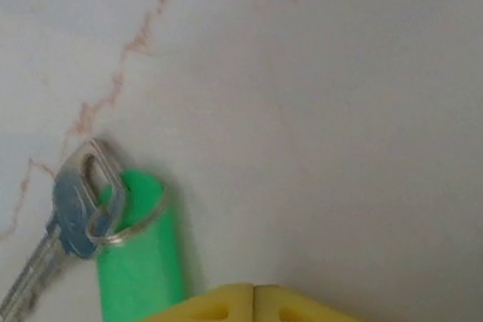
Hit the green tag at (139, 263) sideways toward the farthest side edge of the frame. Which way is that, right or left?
Right.
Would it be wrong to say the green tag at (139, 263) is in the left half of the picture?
No.
